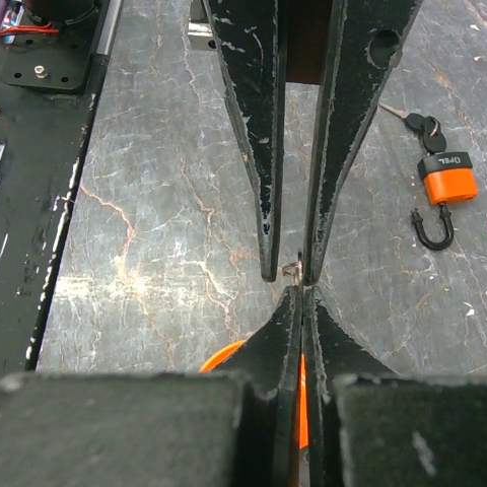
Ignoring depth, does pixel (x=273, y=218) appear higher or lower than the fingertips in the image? higher
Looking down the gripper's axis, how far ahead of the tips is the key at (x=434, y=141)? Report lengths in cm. 24.9 cm
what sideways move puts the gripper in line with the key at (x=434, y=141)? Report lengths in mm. 119 mm to the right
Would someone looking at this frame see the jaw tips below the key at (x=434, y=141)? yes
